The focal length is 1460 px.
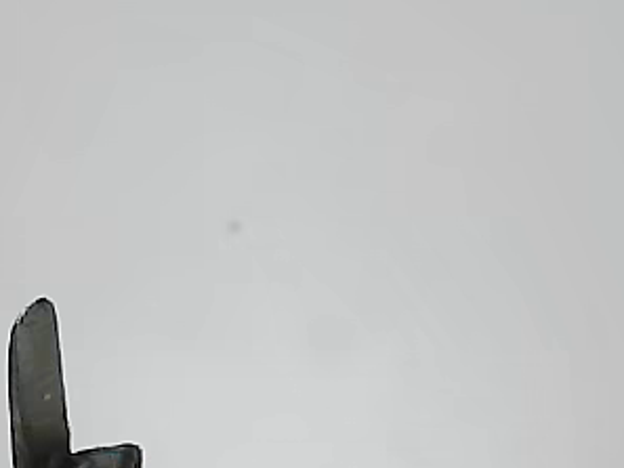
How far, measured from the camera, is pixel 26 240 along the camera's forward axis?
0.307 metres

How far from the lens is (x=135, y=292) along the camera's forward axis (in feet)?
0.991

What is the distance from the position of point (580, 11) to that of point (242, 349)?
11.3 cm

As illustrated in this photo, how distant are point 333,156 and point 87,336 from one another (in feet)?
0.217

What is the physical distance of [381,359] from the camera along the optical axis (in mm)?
296

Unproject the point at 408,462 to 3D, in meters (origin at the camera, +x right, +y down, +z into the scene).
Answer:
(0.019, 0.046, 0.287)

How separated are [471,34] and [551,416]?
92mm

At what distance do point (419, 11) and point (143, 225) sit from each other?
8.1 centimetres

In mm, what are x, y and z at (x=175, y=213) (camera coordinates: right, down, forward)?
(-29, -4, 310)

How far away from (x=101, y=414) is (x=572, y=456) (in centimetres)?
9.6

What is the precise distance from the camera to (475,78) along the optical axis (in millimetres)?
324

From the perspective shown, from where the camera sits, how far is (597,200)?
0.311 meters

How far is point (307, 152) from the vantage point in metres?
0.316

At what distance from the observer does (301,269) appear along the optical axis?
0.998ft

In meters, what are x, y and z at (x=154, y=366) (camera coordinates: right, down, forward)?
(-0.032, 0.027, 0.295)

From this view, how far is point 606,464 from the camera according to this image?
0.940 feet

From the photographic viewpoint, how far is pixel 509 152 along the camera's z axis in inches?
12.44

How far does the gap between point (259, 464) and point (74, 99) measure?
94mm
